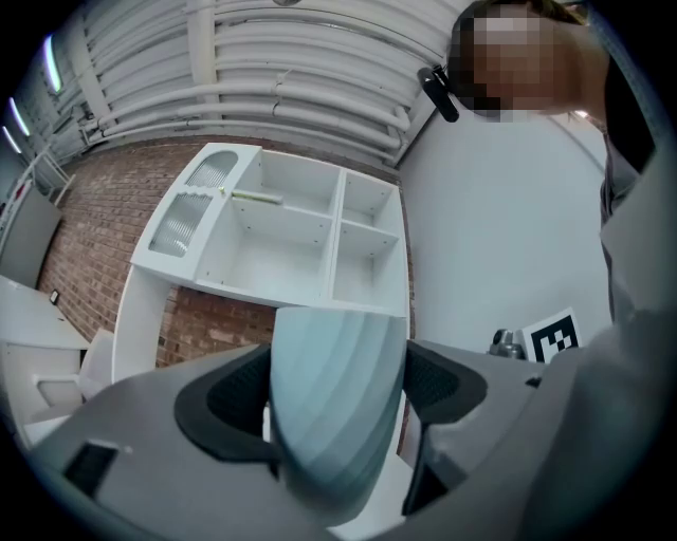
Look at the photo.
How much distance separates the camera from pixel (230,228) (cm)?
53.2

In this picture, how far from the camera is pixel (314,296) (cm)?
70.3

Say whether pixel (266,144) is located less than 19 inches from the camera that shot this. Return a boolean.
False

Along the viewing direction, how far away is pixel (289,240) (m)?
0.730

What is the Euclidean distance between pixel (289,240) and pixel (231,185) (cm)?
34.2

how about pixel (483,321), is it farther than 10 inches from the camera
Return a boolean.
True

